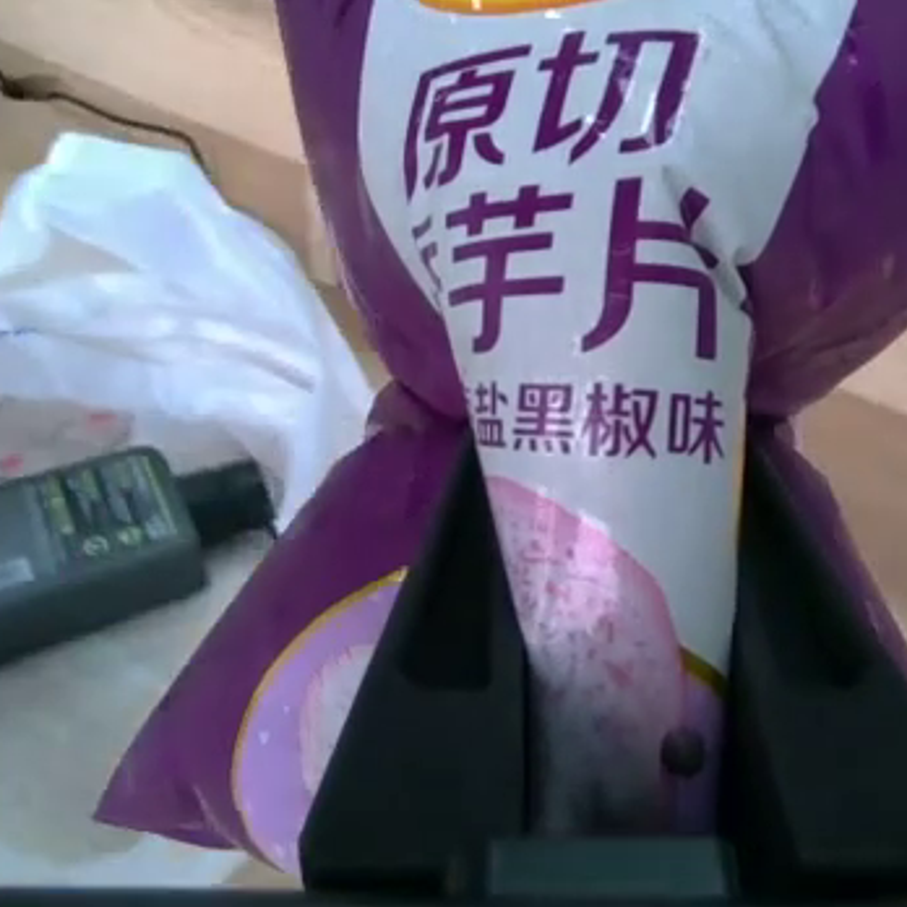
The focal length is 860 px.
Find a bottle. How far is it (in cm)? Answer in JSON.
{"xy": [50, 551], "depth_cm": 31.4}
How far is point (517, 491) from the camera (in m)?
0.084
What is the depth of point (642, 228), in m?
0.081
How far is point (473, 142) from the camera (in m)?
0.088
